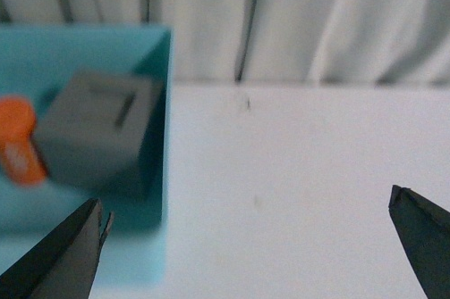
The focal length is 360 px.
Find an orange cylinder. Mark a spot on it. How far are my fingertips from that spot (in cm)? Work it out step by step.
Where the fingertips would meet: at (230, 201), depth ~ 10.0 cm
Orange cylinder: at (6, 119), depth ~ 30.1 cm
Forward = object depth - fingertip depth = 30.1 - 10.0 = 20.1 cm
Right of the fingertips ~ -17.4 cm
Down from the fingertips ~ -2.4 cm
Straight-line distance = sqrt(forward**2 + right**2 + down**2) = sqrt(20.1**2 + (-17.4)**2 + (-2.4)**2) = 26.7 cm
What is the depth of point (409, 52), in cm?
45.7
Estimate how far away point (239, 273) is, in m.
0.30
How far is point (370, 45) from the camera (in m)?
0.44
